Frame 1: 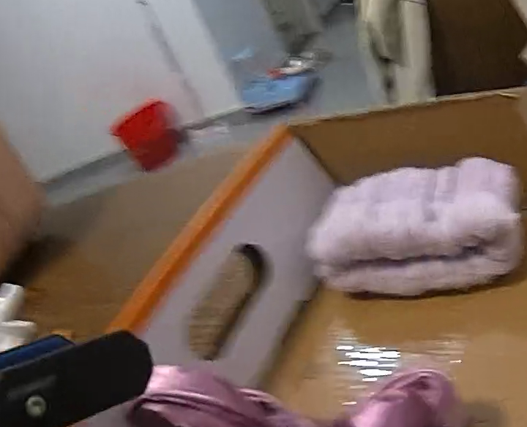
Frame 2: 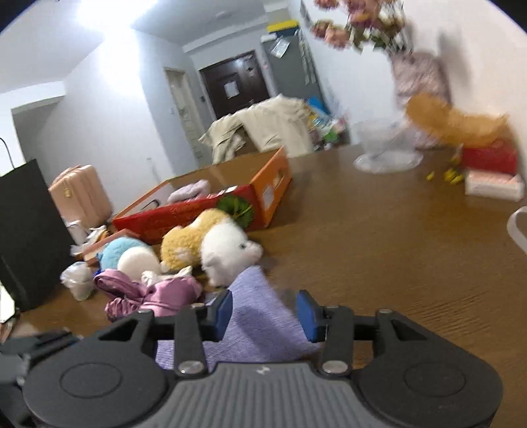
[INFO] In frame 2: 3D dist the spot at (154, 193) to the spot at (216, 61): 462 cm
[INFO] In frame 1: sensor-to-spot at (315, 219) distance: 31 cm
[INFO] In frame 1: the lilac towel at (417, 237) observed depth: 24 cm
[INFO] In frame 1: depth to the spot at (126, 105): 300 cm
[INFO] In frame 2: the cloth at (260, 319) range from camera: 16 cm
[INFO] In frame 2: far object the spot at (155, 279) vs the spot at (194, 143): the spot at (194, 143)
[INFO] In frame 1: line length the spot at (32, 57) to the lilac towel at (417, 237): 323 cm
